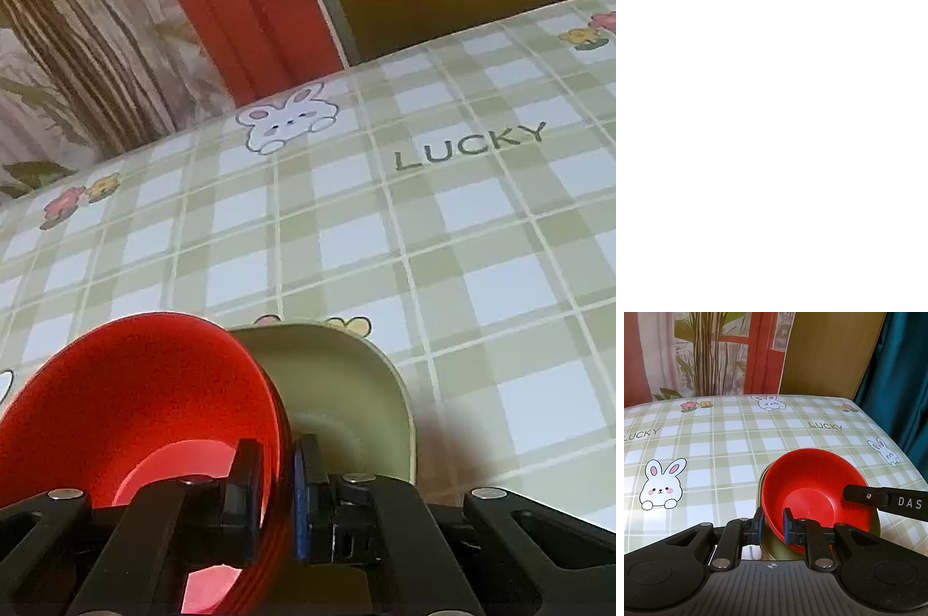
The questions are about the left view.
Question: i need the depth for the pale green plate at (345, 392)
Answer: 0.20 meters or so.

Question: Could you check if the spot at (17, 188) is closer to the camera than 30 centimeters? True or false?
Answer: False

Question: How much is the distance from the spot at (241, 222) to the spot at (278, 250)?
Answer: Straight line: 0.04 meters.

